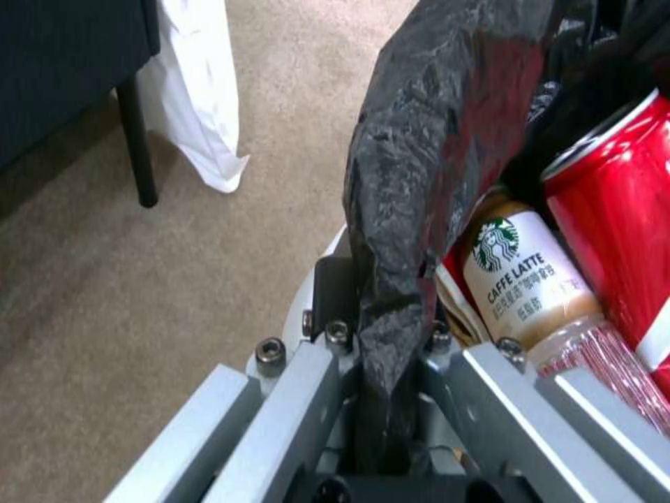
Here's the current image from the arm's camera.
### Say which is nearer to the lens: pixel x=260, y=43 or the coffee bottle at x=530, y=279.
The coffee bottle at x=530, y=279

### Tell me how far into the scene pixel x=149, y=367 sits, measured from the camera.
41.4cm

### How much distance separates the camera from pixel x=650, y=288?
13.9cm

### Please tell me the depth of pixel x=318, y=200 as seen from the camera.
58.4cm

### Tell me if pixel x=574, y=397 is nearer to the camera than 17cm.
Yes

### Give me the depth of pixel x=511, y=212.
18.1cm

### Tell me how far into the scene pixel x=214, y=353 sits, measured from the camera.
44.0cm

